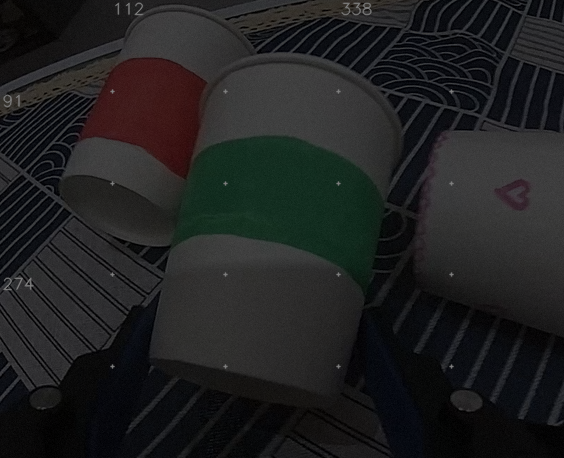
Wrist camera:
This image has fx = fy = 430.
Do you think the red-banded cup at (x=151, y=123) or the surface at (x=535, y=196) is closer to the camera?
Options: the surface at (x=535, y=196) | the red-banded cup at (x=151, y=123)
the surface at (x=535, y=196)
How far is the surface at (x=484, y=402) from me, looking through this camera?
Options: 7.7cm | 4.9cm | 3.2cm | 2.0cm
7.7cm
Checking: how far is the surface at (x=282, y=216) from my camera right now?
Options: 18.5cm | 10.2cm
10.2cm
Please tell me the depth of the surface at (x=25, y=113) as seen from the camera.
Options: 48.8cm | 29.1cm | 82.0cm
29.1cm
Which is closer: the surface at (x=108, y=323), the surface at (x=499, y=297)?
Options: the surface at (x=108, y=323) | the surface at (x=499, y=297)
the surface at (x=499, y=297)
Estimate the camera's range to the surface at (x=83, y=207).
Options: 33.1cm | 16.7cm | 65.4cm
16.7cm
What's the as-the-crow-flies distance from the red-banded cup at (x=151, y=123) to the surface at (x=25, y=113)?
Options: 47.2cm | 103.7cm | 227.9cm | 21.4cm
21.4cm
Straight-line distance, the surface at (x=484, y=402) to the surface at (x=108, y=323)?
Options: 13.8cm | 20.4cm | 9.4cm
13.8cm
